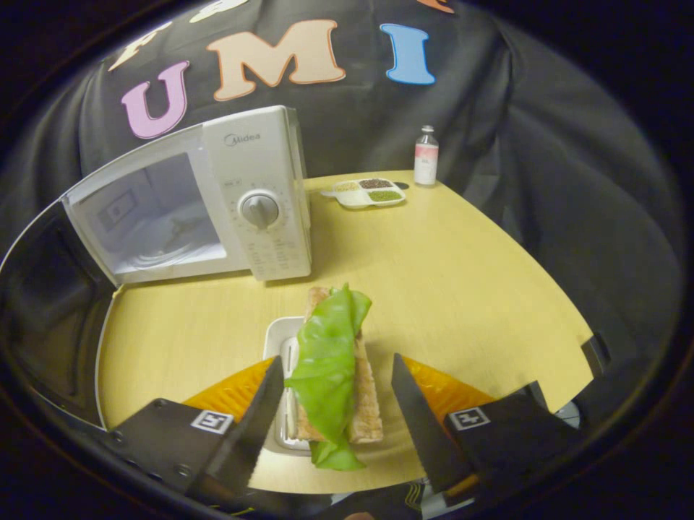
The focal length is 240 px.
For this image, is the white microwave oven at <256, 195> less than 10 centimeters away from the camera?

No

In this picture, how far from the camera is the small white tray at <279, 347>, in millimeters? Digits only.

212

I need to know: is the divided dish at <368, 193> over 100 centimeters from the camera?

No

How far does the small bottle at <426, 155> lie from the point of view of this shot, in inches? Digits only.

19.8

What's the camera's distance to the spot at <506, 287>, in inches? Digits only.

11.6

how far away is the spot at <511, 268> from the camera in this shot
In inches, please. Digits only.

12.8

